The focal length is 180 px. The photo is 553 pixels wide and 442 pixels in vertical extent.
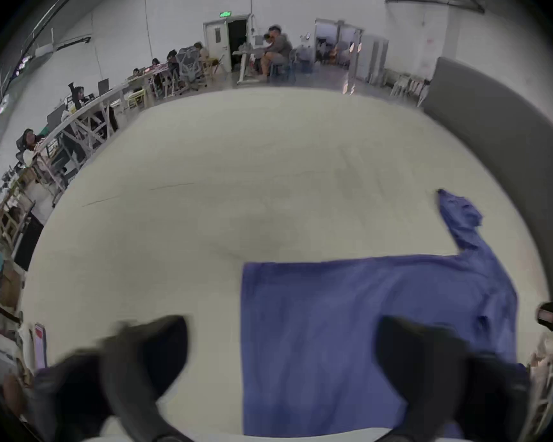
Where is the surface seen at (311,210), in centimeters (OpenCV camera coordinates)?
(5.6, -1.7, 29.2)

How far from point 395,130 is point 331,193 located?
0.515m

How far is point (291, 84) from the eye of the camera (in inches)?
123.59

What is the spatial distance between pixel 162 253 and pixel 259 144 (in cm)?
33.2

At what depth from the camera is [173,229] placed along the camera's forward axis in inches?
10.71

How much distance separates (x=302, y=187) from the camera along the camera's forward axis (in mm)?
326

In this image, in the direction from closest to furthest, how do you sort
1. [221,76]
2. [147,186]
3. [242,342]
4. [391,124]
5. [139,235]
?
[242,342], [139,235], [147,186], [391,124], [221,76]

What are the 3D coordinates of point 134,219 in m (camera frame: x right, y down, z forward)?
(-0.279, -0.006, 0.288)

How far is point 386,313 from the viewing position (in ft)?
0.601

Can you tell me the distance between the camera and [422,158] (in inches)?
16.97

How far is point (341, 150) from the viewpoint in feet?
1.368

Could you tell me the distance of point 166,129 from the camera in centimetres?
55.7

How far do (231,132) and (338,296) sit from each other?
0.494 m

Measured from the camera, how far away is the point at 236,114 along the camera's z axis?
58.0 centimetres

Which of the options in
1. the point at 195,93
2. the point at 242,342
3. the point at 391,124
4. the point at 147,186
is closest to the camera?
the point at 242,342

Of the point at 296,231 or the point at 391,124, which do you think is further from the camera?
the point at 391,124

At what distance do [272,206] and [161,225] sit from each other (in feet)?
0.641

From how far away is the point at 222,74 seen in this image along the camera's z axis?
4277 millimetres

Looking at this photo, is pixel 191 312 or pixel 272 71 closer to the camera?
pixel 191 312

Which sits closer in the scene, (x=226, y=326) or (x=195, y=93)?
(x=226, y=326)

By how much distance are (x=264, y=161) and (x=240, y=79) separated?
4.009 metres

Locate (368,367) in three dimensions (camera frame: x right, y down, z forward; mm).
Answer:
(105, 167, 146)

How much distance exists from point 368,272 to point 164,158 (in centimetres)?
53.1
